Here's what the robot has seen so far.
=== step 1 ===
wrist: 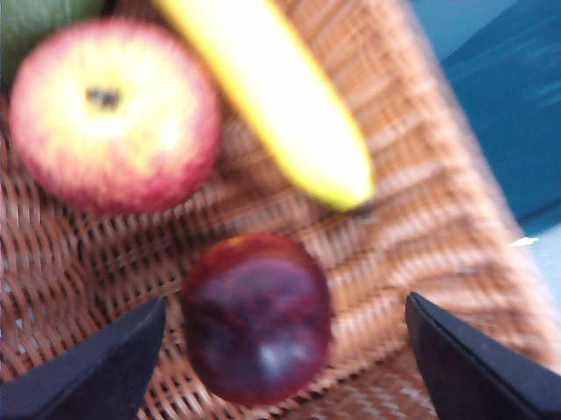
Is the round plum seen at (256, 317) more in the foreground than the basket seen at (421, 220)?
yes
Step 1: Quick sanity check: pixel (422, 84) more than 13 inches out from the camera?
no
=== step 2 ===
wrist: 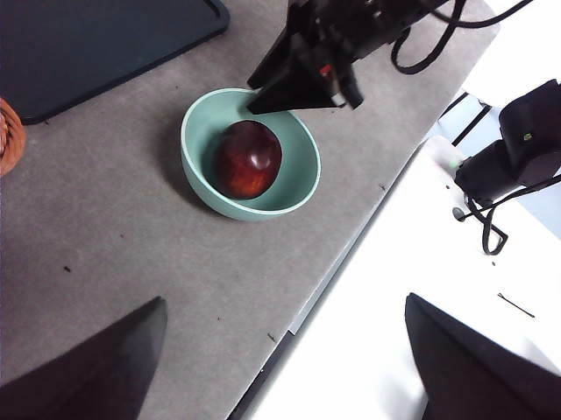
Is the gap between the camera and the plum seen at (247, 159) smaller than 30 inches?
yes
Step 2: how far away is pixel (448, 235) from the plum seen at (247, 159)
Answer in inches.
The distance from the plum seen at (247, 159) to pixel (448, 235) is 10.7 inches.
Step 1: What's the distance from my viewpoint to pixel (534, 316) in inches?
Along the camera's viewing axis, pixel (534, 316) is 5.8 inches out.
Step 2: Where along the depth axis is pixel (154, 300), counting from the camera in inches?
Looking through the camera, pixel (154, 300) is about 4.6 inches away.
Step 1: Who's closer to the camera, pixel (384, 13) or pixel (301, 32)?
Of pixel (301, 32) and pixel (384, 13), the one nearer the lens is pixel (384, 13).
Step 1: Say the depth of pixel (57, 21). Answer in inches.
The distance from the camera to pixel (57, 21) is 5.7 inches.
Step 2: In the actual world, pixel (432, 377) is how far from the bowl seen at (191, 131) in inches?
A string stretched from pixel (432, 377) to the bowl seen at (191, 131) would measure 11.1 inches.
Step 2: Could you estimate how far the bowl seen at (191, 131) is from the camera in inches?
The distance between the lens and the bowl seen at (191, 131) is 13.2 inches.
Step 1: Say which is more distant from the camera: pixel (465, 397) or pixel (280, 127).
Seen from the camera, of pixel (465, 397) and pixel (280, 127) the further one is pixel (280, 127).
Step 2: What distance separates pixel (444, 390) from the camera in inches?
Pixel (444, 390) is at a depth of 3.8 inches.
